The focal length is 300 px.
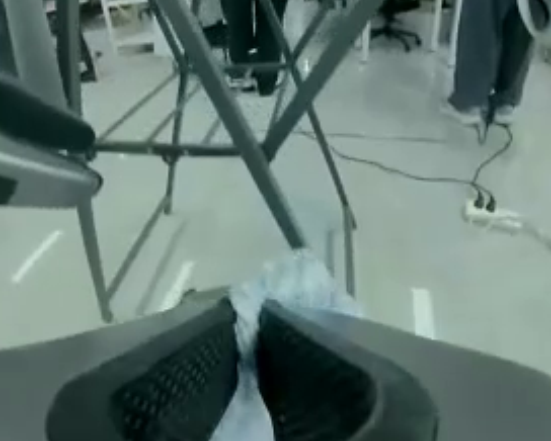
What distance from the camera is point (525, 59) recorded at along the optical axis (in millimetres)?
1123

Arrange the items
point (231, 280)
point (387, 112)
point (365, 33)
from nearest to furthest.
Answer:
point (231, 280) < point (387, 112) < point (365, 33)

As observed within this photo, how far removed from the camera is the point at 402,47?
8.378 ft

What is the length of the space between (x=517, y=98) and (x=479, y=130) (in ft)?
0.96

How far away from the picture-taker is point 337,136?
4.629ft

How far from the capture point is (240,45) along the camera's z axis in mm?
1600

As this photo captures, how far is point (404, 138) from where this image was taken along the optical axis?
4.497ft

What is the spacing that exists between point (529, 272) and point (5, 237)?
189.0 centimetres

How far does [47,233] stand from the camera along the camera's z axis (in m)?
1.03

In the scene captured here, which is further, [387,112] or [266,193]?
[387,112]

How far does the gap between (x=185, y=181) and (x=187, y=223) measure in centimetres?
25.3

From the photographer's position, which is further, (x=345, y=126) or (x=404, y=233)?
(x=345, y=126)

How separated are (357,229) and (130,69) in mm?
2748

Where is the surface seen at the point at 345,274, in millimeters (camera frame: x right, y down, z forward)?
(197, 155, 874)

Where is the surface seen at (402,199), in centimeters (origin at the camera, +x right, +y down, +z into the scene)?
(46.2, -6.7, 108.1)

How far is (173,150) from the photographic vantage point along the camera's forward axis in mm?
377

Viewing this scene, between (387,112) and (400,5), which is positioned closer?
(387,112)

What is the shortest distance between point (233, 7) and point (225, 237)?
129.9 cm

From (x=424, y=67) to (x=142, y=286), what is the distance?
2445 millimetres

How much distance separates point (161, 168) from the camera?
128.5 cm

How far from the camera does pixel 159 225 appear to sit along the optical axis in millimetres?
1033

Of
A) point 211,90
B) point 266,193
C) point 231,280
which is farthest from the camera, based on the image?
point 231,280

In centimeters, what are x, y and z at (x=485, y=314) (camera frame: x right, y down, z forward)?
(55.6, 27.1, 74.6)
